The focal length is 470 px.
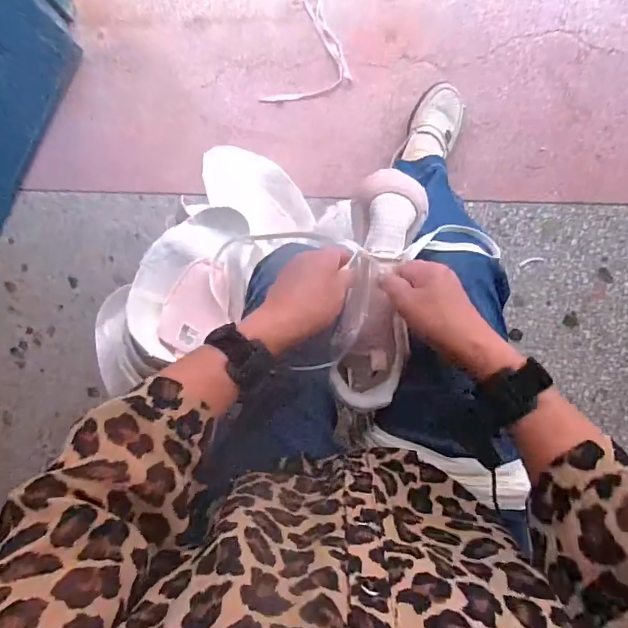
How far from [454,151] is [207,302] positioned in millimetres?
598

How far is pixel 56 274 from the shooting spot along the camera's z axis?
0.96 m

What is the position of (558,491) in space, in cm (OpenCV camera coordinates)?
(16.2, 11.9, 31.3)

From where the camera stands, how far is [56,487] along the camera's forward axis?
27.6cm

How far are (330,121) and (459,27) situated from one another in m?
0.31

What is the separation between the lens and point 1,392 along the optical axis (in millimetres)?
984

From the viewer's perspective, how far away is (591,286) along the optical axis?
0.91 meters

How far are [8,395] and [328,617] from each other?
1.00m

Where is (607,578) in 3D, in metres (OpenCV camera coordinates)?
(0.179, 0.162, 0.287)

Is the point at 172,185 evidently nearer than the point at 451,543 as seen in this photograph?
No

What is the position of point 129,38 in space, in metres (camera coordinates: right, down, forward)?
(-0.378, -0.557, 0.963)

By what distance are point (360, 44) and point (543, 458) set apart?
865 millimetres

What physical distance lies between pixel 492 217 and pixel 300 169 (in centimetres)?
37.8

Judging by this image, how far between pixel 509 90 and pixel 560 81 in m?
0.10

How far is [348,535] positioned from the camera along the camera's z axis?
316mm

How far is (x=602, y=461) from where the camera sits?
309mm

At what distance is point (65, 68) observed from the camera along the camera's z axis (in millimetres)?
943

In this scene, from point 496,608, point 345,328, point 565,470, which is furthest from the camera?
point 345,328

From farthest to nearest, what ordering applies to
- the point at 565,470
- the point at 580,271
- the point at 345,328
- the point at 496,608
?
the point at 580,271 > the point at 345,328 > the point at 565,470 > the point at 496,608

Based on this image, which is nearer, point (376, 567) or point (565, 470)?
point (376, 567)

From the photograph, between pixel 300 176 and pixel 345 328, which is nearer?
pixel 345 328

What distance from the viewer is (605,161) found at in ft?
3.03

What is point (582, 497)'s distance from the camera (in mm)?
301
